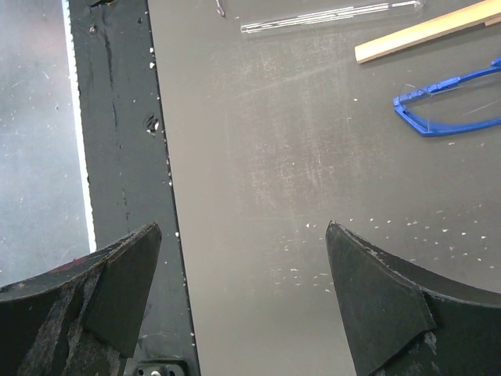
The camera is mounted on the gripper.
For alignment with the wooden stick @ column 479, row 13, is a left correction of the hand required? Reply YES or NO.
NO.
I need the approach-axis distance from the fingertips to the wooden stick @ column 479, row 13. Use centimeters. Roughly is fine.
14 cm.
